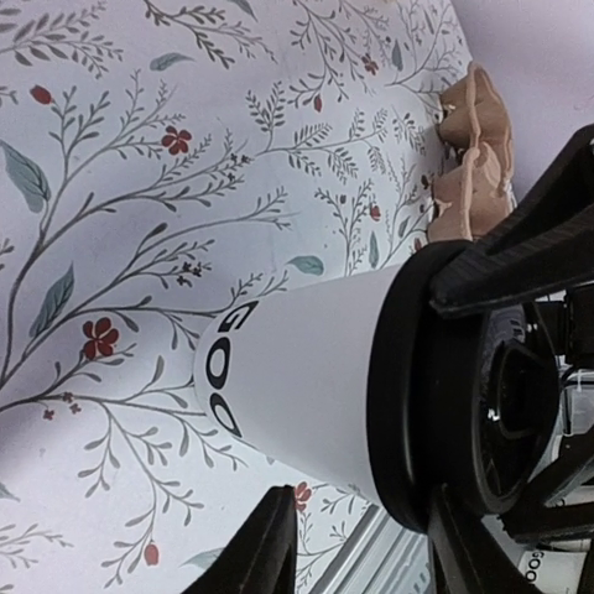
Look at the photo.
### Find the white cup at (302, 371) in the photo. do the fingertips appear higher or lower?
lower

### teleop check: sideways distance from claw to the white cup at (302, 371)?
0.016 meters to the left

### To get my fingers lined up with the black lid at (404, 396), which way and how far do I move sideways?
0.009 meters to the right

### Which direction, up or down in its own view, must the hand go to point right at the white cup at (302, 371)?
up

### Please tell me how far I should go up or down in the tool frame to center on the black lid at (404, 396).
0.029 meters up

